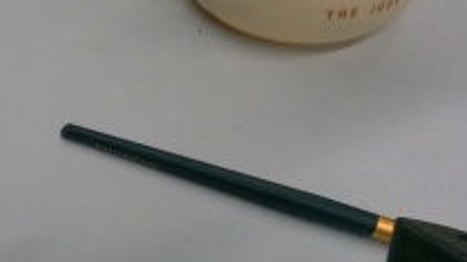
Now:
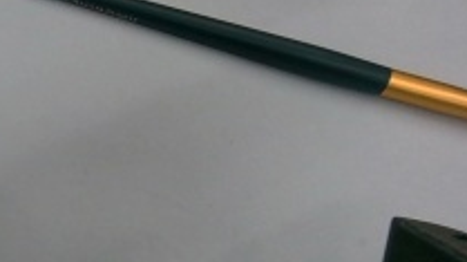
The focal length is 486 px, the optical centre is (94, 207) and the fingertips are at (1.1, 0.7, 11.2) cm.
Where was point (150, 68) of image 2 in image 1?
[169, 207]
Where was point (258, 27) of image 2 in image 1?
[265, 178]
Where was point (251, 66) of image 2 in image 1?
[257, 208]
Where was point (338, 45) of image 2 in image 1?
[331, 194]
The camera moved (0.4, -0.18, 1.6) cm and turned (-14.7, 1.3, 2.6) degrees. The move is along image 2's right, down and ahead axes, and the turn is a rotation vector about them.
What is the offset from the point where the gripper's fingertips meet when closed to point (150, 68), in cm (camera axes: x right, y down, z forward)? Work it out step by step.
In image 1: (169, 207)
Lens distortion: small
Corrected for the turn = (169, 207) rotated by (14.7, -1.3, -2.6) degrees = (157, 76)
Shift in y = 76 - 68 = 8 px, too small to triangulate
Depth by eye: about 13.7 cm
Right of the camera = (x - centre x) * depth / focal length = (150 - 94) * 13.7 / 486 = 1.6 cm
Down from the camera = (y - centre y) * depth / focal length = (68 - 207) * 13.7 / 486 = -3.9 cm
Offset = (right, down, depth) - fingertips = (1.6, -3.9, 13.7) - (1.1, 0.7, 11.2) = (0.5, -4.6, 2.5) cm
Between the fingers? no
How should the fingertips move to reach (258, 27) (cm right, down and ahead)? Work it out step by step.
In image 1: (265, 178)
Lens distortion: small, but there's too little parallax to triangulate reliably
Depth by eye: about 14.1 cm
Right of the camera = (x - centre x) * depth / focal length = (258 - 94) * 14.1 / 486 = 4.8 cm
Down from the camera = (y - centre y) * depth / focal length = (27 - 207) * 14.1 / 486 = -5.2 cm
Offset = (right, down, depth) - fingertips = (4.8, -5.2, 14.1) - (1.1, 0.7, 11.2) = (3.7, -5.9, 2.9) cm
Between the fingers? no
